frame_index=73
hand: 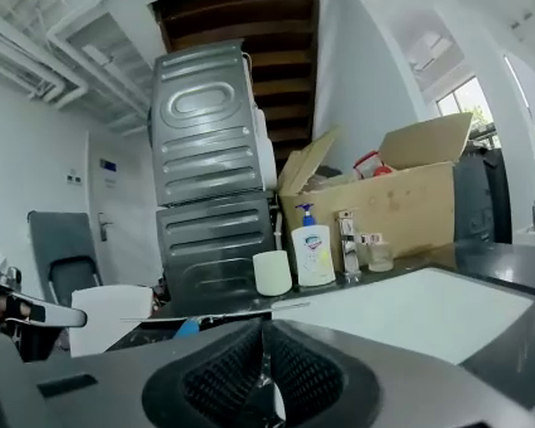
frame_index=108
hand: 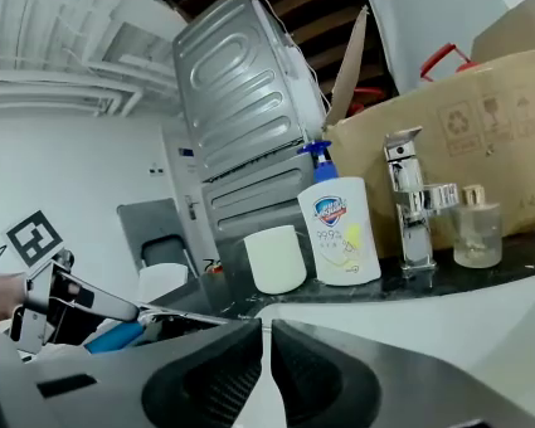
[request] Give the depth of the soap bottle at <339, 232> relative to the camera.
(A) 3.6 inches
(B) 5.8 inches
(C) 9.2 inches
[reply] (C) 9.2 inches
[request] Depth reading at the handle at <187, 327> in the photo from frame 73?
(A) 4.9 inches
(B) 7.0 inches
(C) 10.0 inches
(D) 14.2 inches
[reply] (C) 10.0 inches
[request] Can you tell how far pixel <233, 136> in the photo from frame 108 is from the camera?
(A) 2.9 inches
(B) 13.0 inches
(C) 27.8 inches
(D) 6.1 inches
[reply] (C) 27.8 inches
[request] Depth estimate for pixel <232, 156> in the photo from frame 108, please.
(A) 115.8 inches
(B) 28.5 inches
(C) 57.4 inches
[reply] (B) 28.5 inches
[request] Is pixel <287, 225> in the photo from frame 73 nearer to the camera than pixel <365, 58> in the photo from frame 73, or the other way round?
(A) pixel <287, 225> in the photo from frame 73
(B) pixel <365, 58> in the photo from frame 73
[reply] (A) pixel <287, 225> in the photo from frame 73
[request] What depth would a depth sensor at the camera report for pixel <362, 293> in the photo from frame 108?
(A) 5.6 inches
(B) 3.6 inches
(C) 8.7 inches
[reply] (C) 8.7 inches
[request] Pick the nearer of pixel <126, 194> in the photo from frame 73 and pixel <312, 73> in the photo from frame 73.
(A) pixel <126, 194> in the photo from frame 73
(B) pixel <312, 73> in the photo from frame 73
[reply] (B) pixel <312, 73> in the photo from frame 73
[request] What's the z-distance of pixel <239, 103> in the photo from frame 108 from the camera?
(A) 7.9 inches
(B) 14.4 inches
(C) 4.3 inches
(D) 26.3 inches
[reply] (D) 26.3 inches
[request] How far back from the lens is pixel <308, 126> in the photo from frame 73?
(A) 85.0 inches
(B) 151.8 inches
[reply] (A) 85.0 inches
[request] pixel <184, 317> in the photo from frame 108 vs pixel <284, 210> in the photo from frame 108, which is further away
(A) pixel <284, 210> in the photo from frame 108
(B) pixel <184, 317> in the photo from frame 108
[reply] (A) pixel <284, 210> in the photo from frame 108
